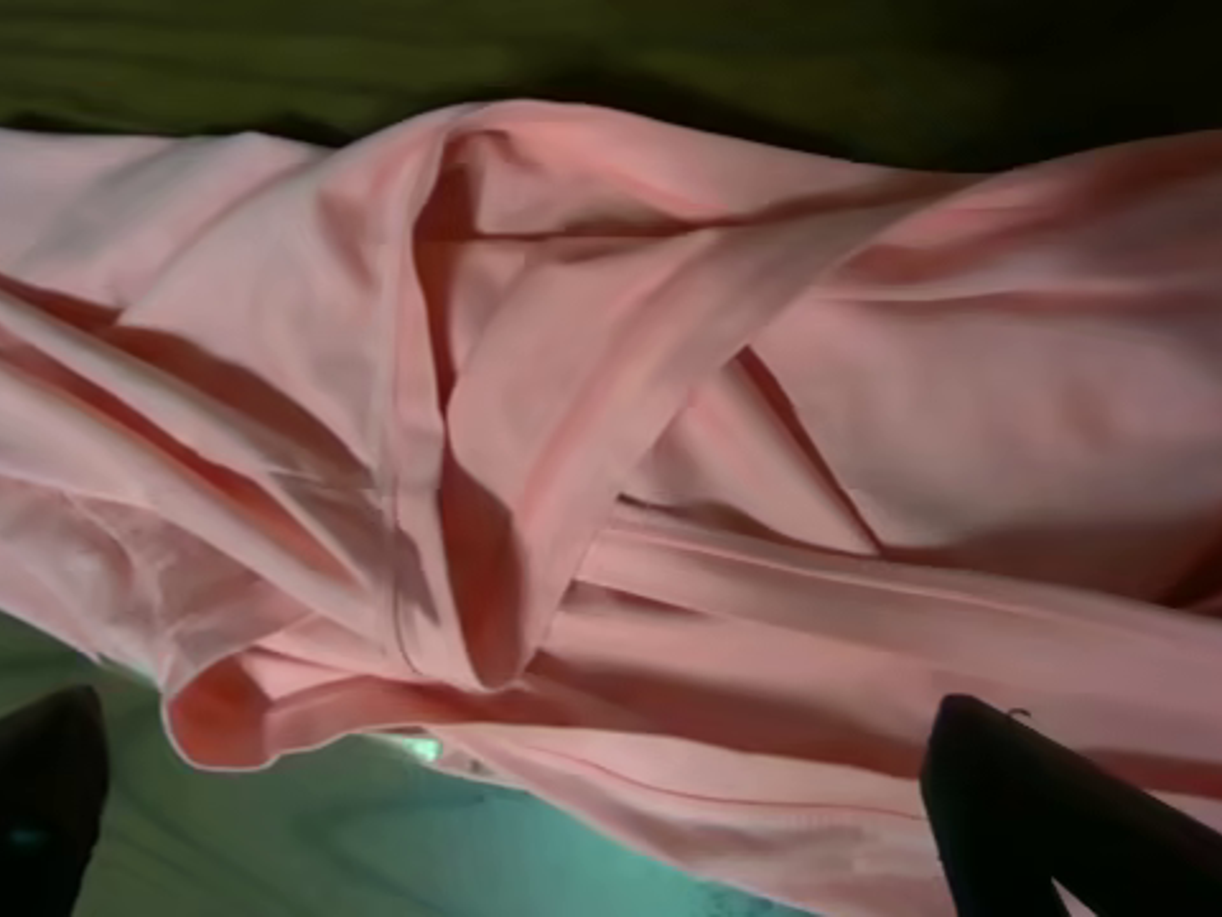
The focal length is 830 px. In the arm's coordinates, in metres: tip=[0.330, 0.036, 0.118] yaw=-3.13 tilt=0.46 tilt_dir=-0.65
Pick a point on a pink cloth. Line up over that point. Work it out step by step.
Pink cloth: at (602, 441)
Where the gripper would land: (691, 533)
Gap right in the image: about -0.023 m
Gap up in the image: about 0.021 m
Image right, in the arm's axes = (cos(yaw), sin(yaw)) = (cos(-3.13), sin(-3.13)) = (-1.000, -0.012)
Image up, in the arm's axes = (-sin(yaw), cos(yaw)) = (0.012, -1.000)
Move = gap right * image right + gap up * image up = -0.023 * (-1.000, -0.012) + 0.021 * (0.012, -1.000) = (0.023, -0.021) m
New position = tip + move = (0.330, 0.036) + (0.023, -0.021) = (0.353, 0.015) m
Distance to move = sqrt(0.023^2 + (-0.021)^2) = 0.031 m
Already lined up (within 0.02 m)? 0.031 >= 0.02, so no
